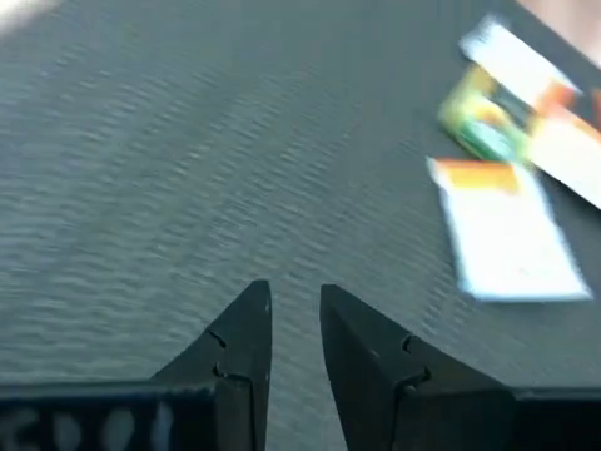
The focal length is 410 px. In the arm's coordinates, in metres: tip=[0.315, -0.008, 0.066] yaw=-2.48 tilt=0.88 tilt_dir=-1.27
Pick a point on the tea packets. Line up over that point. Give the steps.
Tea packets: at (511, 226)
Where the gripper would land: (229, 341)
Offset right in the picture ≈ 0.161 m
Offset up in the picture ≈ 0.073 m
Picture right, in the arm's axes = (cos(yaw), sin(yaw)) = (cos(-2.48), sin(-2.48)) = (-0.789, -0.614)
Picture up, in the arm's axes = (-sin(yaw), cos(yaw)) = (0.614, -0.789)
Move = offset right × picture right + offset up × picture up = 0.161 × (-0.789, -0.614) + 0.073 × (0.614, -0.789) = (-0.082, -0.156) m
Target = tip + move = (0.315, -0.008) + (-0.082, -0.156) = (0.233, -0.164) m
Distance to move = √((-0.082)² + (-0.156)²) = 0.176 m
Lined up already (within 0.02 m)? 0.176 ≥ 0.02, so no
